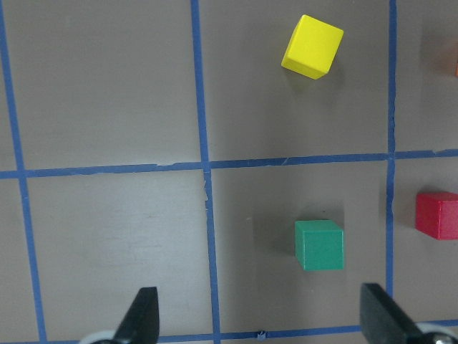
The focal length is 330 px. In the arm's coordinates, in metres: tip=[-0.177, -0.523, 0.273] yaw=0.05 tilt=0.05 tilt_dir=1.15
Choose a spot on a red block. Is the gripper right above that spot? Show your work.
Red block: pixel (436, 220)
Where the gripper would land: (237, 201)
Gap right in the picture ~ 0.240 m
Gap up in the picture ~ -0.022 m
Picture right, in the arm's axes = (cos(yaw), sin(yaw)) = (cos(0.05), sin(0.05)) = (0.999, 0.050)
Picture up, in the arm's axes = (-sin(yaw), cos(yaw)) = (-0.050, 0.999)
Move = gap right * picture right + gap up * picture up = 0.240 * (0.999, 0.050) + (-0.022) * (-0.050, 0.999) = (0.241, -0.010) m
New position = tip + move = (-0.177, -0.523) + (0.241, -0.010) = (0.064, -0.533) m
Length of the move = sqrt(0.241**2 + (-0.010)**2) = 0.241 m
Lined up (within 0.02 m)? 0.241 >= 0.02, so no
